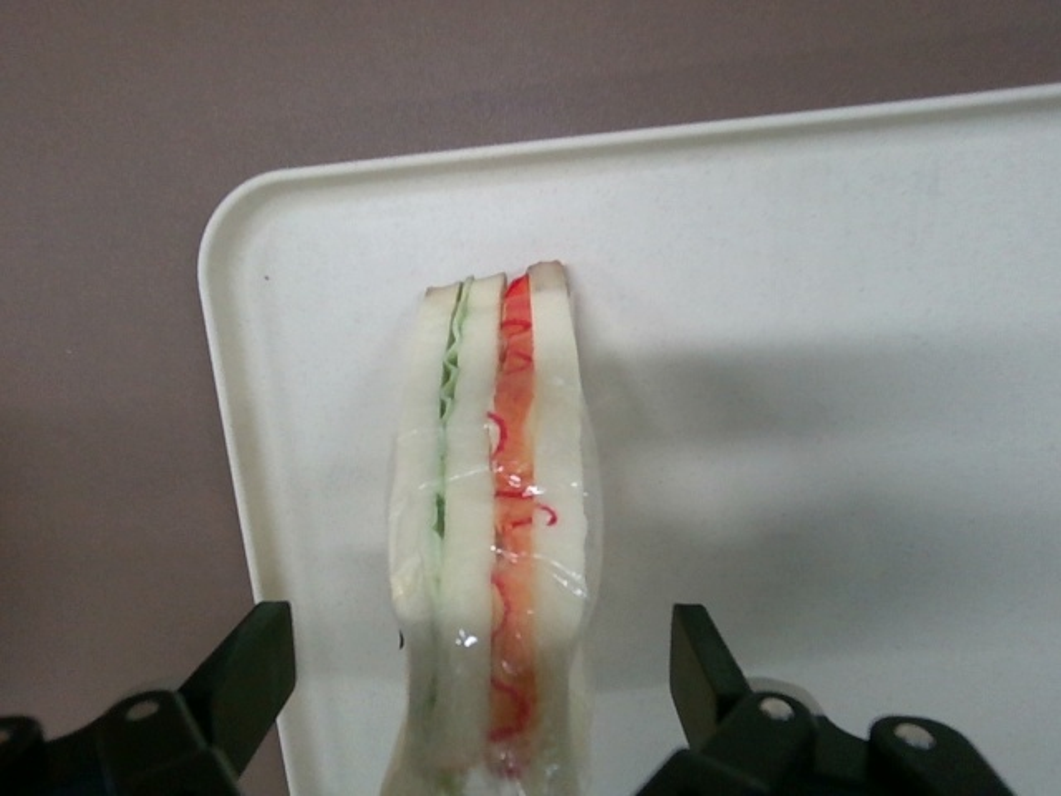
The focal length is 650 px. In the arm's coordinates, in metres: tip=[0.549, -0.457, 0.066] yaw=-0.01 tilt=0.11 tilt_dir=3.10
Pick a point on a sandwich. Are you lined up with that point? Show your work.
Sandwich: pixel (499, 529)
Going straight down, the gripper lands at: (487, 612)
Offset right in the image ≈ 0.005 m
Offset up in the image ≈ 0.025 m
Image right, in the arm's axes = (cos(yaw), sin(yaw)) = (cos(-0.01), sin(-0.01)) = (1.000, -0.010)
Image up, in the arm's axes = (-sin(yaw), cos(yaw)) = (0.010, 1.000)
Move = offset right × image right + offset up × image up = 0.005 × (1.000, -0.010) + 0.025 × (0.010, 1.000) = (0.005, 0.025) m
Goal = tip + move = (0.549, -0.457) + (0.005, 0.025) = (0.554, -0.432) m
Length of the move = √(0.005² + 0.025²) = 0.025 m
Lined up (within 0.02 m)? 0.025 ≥ 0.02, so no
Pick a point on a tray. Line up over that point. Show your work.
Tray: pixel (829, 332)
Going straight down, the gripper lands at: (487, 612)
Offset right in the image ≈ 0.100 m
Offset up in the image ≈ 0.068 m
Image right, in the arm's axes = (cos(yaw), sin(yaw)) = (cos(-0.01), sin(-0.01)) = (1.000, -0.010)
Image up, in the arm's axes = (-sin(yaw), cos(yaw)) = (0.010, 1.000)
Move = offset right × image right + offset up × image up = 0.100 × (1.000, -0.010) + 0.068 × (0.010, 1.000) = (0.101, 0.067) m
Goal = tip + move = (0.549, -0.457) + (0.101, 0.067) = (0.650, -0.390) m
Length of the move = √(0.101² + 0.067²) = 0.121 m
Already lined up (within 0.02 m)? 0.121 ≥ 0.02, so no
